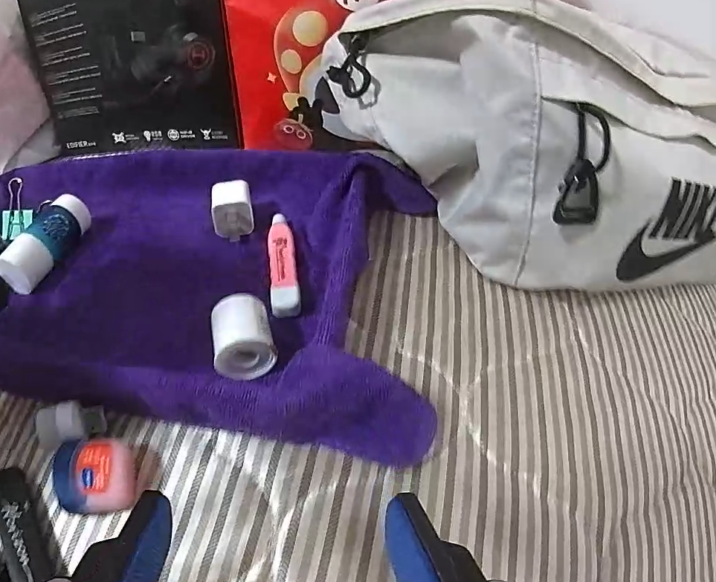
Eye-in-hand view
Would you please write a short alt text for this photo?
Small items rest on and around a purple towel on a striped bedspread, beside a pale Nike bag.

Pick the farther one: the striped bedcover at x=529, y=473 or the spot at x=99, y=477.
the striped bedcover

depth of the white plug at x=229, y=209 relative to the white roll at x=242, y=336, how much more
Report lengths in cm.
8.6 cm

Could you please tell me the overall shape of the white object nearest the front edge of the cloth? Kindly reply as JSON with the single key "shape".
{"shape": "cylinder"}

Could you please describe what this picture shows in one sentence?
A gripper's two blue-and-black fingers reach over a striped quilted cover, where a purple towel holds several small white and pink items, with a pale Nike bag, a black box and a red printed item behind.

